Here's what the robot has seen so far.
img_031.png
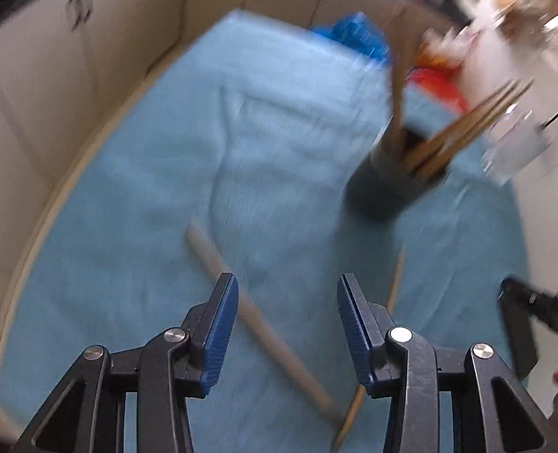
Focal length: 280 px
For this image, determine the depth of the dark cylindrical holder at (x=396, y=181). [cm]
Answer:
24.8
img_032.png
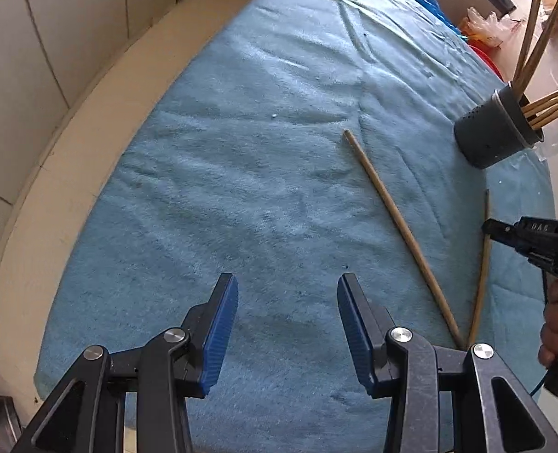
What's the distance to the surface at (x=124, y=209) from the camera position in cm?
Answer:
15.5
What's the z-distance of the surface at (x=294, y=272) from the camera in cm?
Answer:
18.3
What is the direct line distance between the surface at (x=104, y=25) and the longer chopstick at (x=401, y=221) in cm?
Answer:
107.3
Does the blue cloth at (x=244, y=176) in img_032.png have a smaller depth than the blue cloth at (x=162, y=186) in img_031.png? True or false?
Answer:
true
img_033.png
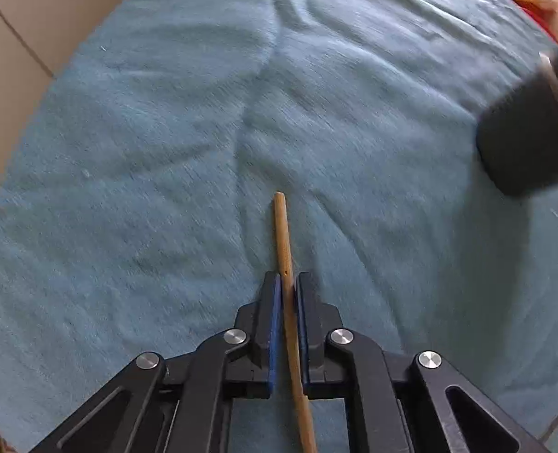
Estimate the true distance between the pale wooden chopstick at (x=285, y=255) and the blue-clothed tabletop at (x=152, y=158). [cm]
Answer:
8.1
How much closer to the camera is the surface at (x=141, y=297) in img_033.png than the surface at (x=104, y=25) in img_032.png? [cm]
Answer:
53.1
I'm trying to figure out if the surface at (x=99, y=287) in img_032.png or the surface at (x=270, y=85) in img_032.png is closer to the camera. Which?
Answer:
surface at (x=99, y=287) in img_032.png
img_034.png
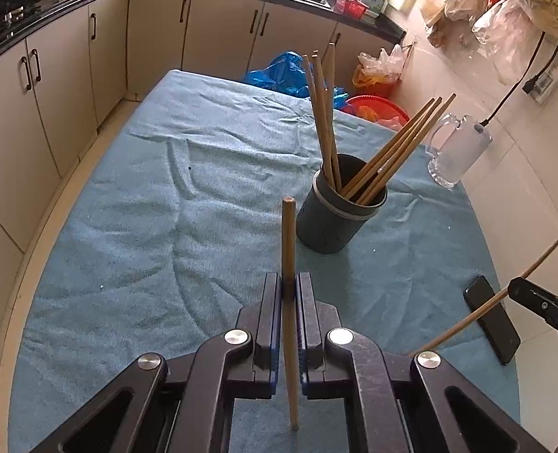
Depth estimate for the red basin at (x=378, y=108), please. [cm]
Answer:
93.2
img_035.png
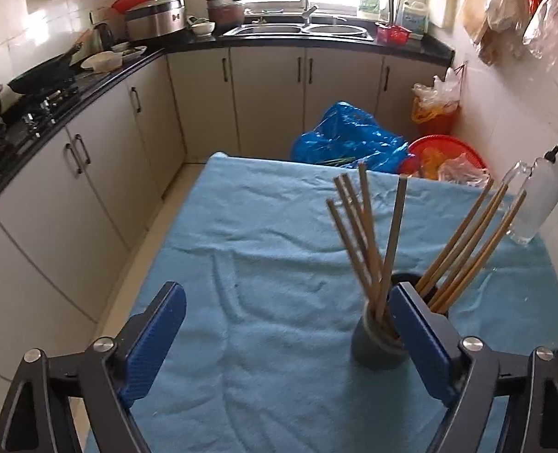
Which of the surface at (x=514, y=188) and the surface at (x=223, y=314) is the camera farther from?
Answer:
surface at (x=514, y=188)
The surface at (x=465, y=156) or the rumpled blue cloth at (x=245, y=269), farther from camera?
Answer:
surface at (x=465, y=156)
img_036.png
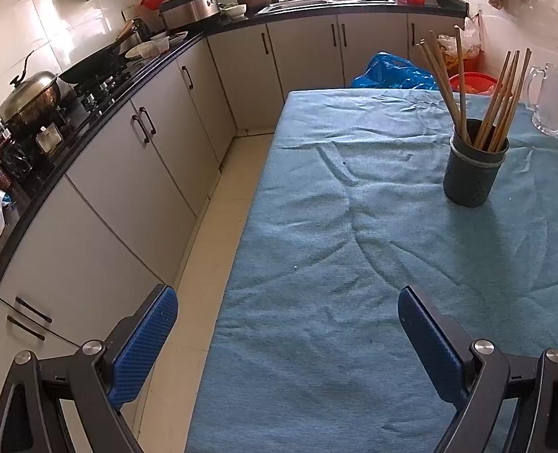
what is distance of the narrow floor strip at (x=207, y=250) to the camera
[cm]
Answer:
131.5
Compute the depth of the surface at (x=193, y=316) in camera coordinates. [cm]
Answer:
112.1
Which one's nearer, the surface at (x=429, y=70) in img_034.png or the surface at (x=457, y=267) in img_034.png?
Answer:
surface at (x=457, y=267) in img_034.png
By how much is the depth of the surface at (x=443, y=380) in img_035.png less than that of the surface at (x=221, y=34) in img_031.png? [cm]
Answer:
33.7
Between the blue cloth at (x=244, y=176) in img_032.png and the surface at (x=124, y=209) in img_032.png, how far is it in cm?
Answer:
8.2
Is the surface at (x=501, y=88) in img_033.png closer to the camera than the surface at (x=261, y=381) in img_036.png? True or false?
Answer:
true
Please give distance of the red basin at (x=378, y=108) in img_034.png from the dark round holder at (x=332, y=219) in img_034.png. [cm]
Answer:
82.0
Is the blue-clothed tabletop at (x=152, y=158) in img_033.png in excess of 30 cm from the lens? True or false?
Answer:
false
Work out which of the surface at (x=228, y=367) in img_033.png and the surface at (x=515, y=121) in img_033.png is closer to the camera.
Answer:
surface at (x=228, y=367) in img_033.png
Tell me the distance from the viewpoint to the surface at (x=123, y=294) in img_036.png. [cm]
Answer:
86.3
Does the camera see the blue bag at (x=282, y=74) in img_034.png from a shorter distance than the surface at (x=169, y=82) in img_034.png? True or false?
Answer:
false
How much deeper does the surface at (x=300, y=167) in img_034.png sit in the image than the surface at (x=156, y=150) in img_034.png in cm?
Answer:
6.2
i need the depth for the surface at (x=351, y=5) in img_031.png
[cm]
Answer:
101.0
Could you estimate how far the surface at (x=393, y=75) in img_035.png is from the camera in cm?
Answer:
112.3
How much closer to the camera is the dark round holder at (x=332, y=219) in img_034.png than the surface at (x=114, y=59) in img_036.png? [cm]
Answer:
61.7
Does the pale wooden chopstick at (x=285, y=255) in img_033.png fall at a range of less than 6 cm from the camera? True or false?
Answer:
false
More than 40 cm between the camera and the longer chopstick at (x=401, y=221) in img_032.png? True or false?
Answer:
false
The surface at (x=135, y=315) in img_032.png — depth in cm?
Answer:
14.5
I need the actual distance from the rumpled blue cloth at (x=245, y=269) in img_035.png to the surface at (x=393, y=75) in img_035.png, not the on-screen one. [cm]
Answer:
121.6
